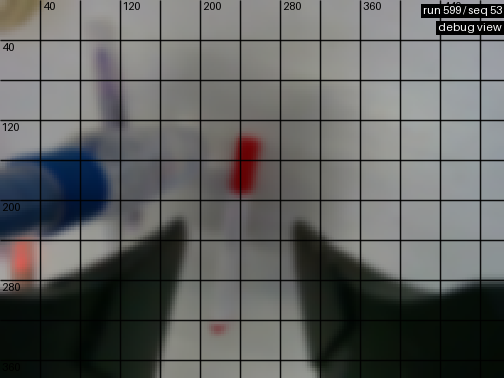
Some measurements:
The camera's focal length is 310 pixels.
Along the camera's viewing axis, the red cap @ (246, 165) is 0.171 meters out.
